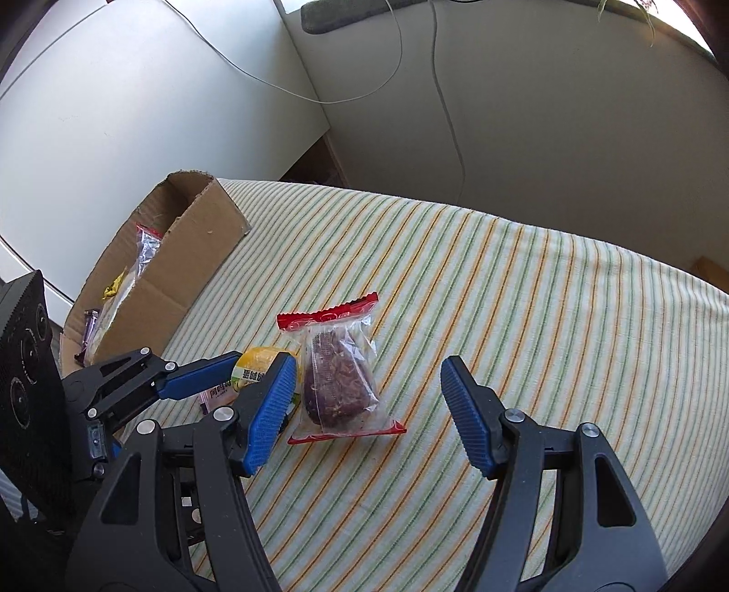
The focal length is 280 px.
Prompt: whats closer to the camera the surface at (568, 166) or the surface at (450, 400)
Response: the surface at (450, 400)

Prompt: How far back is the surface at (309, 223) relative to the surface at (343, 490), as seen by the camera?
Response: 0.103 meters

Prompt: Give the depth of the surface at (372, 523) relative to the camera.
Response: 0.100 meters

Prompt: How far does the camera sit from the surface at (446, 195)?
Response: 0.585 meters

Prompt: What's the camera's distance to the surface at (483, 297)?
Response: 0.146 meters

